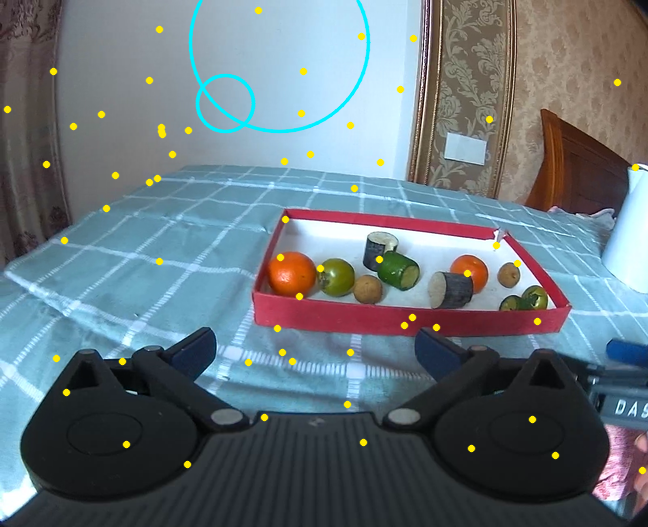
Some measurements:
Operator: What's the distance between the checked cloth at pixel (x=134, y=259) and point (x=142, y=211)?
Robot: 0.17 m
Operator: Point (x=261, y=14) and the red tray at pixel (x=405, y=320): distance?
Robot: 0.94 m
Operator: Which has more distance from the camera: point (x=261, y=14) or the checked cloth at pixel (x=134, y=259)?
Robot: point (x=261, y=14)
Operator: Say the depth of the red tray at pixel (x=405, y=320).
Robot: 0.23 m
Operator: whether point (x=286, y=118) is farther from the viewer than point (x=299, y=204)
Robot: yes
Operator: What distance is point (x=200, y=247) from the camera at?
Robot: 0.35 m
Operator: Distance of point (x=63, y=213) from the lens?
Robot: 0.83 m
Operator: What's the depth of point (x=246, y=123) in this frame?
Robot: 0.86 m
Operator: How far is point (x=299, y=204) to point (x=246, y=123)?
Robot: 0.52 m
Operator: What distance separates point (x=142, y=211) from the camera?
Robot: 0.44 m
